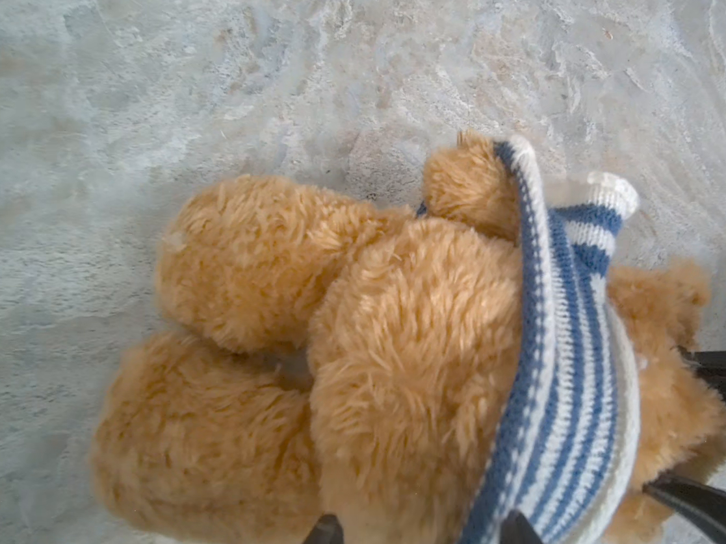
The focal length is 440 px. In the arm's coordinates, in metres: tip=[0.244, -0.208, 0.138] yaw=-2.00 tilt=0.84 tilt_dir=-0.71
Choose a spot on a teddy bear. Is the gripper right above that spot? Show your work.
Teddy bear: pixel (331, 386)
Where the gripper would land: (385, 520)
Gap right in the image ≈ -0.017 m
Gap up in the image ≈ 0.034 m
Image right, in the arm's axes = (cos(yaw), sin(yaw)) = (cos(-2.00), sin(-2.00)) = (-0.416, -0.909)
Image up, in the arm's axes = (-sin(yaw), cos(yaw)) = (0.909, -0.416)
Move = gap right × image right + gap up × image up = -0.017 × (-0.416, -0.909) + 0.034 × (0.909, -0.416) = (0.038, 0.001) m
Goal = tip + move = (0.244, -0.208) + (0.038, 0.001) = (0.282, -0.207) m
Length of the move = √(0.038² + 0.001²) = 0.038 m
Lined up (within 0.02 m)? 0.038 ≥ 0.02, so no
